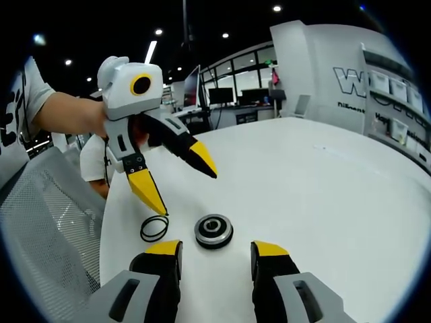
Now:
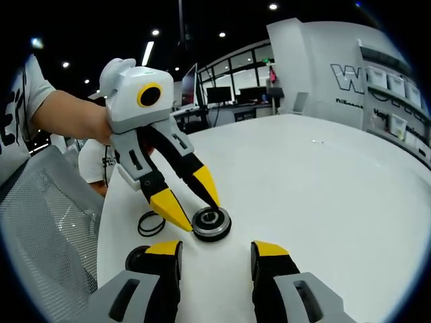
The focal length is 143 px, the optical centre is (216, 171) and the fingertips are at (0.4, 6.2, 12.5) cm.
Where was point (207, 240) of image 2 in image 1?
[210, 247]
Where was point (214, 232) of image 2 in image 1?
[217, 240]
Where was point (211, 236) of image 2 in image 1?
[214, 244]
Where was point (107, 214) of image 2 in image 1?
[109, 216]
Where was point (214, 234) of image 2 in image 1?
[216, 242]
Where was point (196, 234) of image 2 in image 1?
[198, 241]
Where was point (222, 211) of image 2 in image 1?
[225, 220]
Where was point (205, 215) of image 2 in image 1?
[207, 223]
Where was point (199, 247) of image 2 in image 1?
[201, 253]
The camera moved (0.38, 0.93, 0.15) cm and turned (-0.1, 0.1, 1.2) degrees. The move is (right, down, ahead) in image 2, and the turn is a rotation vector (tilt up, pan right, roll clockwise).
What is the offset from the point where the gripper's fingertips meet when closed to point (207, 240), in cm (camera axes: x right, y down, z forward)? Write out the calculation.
Match in image 1: (210, 247)
Lens distortion: small
With the camera's turn undone = (210, 247) rotated by (0.1, -0.1, -1.2) degrees = (211, 247)
Shift in y = 247 - 240 = 7 px, too small to triangulate
Depth: about 13.7 cm
Right of the camera: about -0.9 cm
Down from the camera: about 7.2 cm
Offset = (right, down, depth) - fingertips = (-0.9, 7.2, 13.7) - (0.4, 6.2, 12.5) = (-1.3, 1.0, 1.2) cm
Between the fingers? maybe
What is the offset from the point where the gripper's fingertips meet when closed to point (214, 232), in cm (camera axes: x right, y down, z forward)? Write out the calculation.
Match in image 1: (217, 240)
Lens distortion: small
With the camera's turn undone = (217, 240) rotated by (0.1, -0.1, -1.2) degrees = (218, 240)
Shift in y = 240 - 232 = 8 px, too small to triangulate
Depth: about 13.2 cm
Right of the camera: about -0.2 cm
Down from the camera: about 6.1 cm
Offset = (right, down, depth) - fingertips = (-0.2, 6.1, 13.2) - (0.4, 6.2, 12.5) = (-0.6, -0.1, 0.7) cm
Between the fingers? maybe
